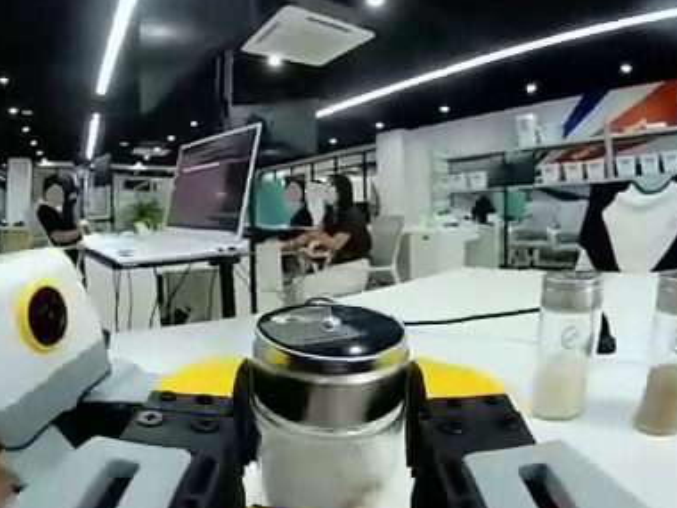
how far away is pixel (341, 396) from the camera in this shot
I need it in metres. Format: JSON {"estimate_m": 0.091}
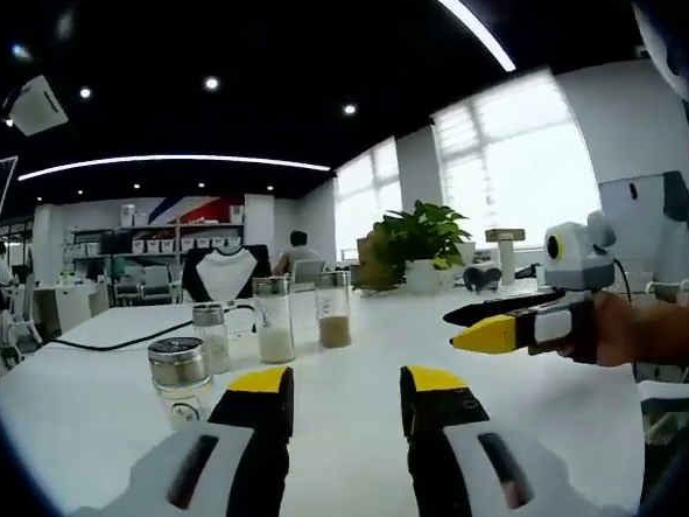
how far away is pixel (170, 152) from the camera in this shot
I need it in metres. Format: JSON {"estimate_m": 3.651}
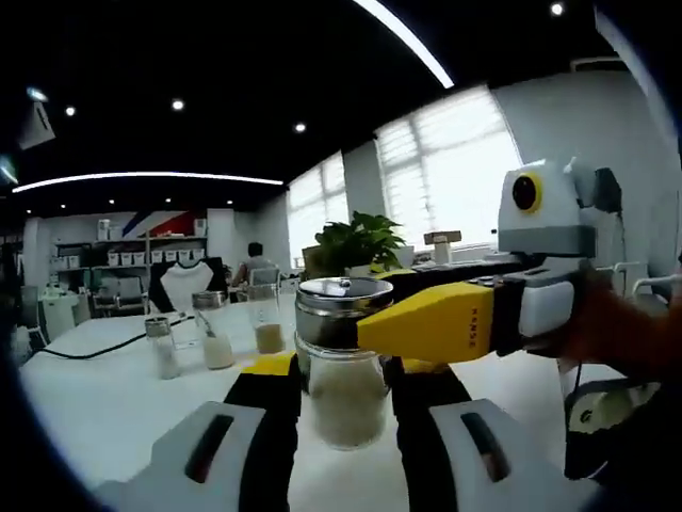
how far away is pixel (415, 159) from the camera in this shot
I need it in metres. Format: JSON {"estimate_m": 2.391}
